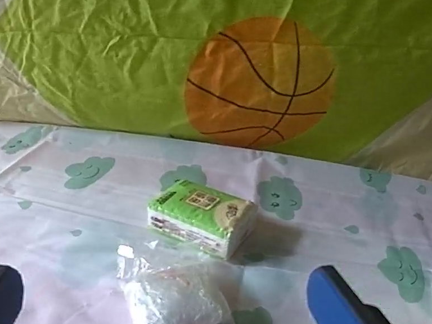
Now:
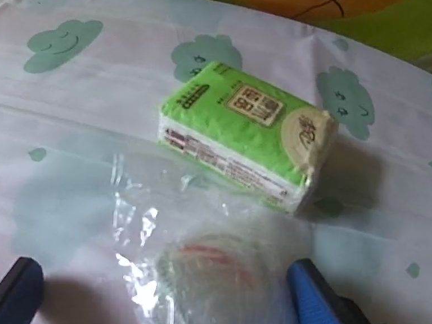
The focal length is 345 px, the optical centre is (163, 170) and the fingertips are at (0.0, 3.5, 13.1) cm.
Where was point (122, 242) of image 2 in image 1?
[125, 274]
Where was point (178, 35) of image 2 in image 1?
[165, 166]
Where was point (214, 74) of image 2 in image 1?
[180, 186]
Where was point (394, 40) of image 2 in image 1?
[325, 149]
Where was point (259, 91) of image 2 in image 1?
[205, 193]
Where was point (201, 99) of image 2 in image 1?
[170, 199]
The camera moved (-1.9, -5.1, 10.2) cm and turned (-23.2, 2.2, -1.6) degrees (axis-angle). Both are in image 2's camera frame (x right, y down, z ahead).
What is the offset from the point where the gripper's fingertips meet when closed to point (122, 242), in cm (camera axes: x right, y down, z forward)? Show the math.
Same point in image 1: (125, 274)
Lens distortion: small
Without the rotation = (125, 274) rotated by (23.2, -2.2, 1.6) degrees = (112, 130)
Disparity in y = 130 - 242 = -112 px
Pixels from centre = 130 - 170 = -40 px
Depth = (focal length · move down - pixels from centre · move ahead) / disparity = (345 · (-5.1) - (-40) · 10.2) / (-112) = (-1759.5 - (-408)) / (-112) = -1351.5 / (-112) = 12.1 cm
Right of the camera = (x - centre x) · depth / focal length = (122 - 163) · 12.1 / 345 = -1.4 cm
Down from the camera = (y - centre y) · depth / focal length = (242 - 170) · 12.1 / 345 = 2.5 cm
From the fingertips = (right, down, depth) - fingertips = (-1.4, 2.5, 12.1) - (0.0, 3.5, 13.1) = (-1.4, -1.0, -1.0) cm
Would the fingertips close on that exact spot? maybe
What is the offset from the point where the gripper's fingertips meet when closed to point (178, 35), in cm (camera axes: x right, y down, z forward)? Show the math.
Same point in image 1: (165, 166)
Lens distortion: small
Without the rotation = (165, 166) rotated by (23.2, -2.2, 1.6) degrees = (153, 17)
Disparity in x = 153 - 178 = -25 px
Pixels from centre = 153 - 163 = -10 px
Depth = (focal length · move right - pixels from centre · move ahead) / disparity = (345 · (-1.9) - (-10) · 10.2) / (-25) = (-655.5 - (-102)) / (-25) = -553.5 / (-25) = 22.1 cm
Right of the camera ≈ 1.0 cm
Down from the camera ≈ -9.2 cm
From the fingertips = (right, down, depth) - fingertips = (1.0, -9.2, 22.1) - (0.0, 3.5, 13.1) = (1.0, -12.7, 9.0) cm
Would the fingertips close on that exact spot? no
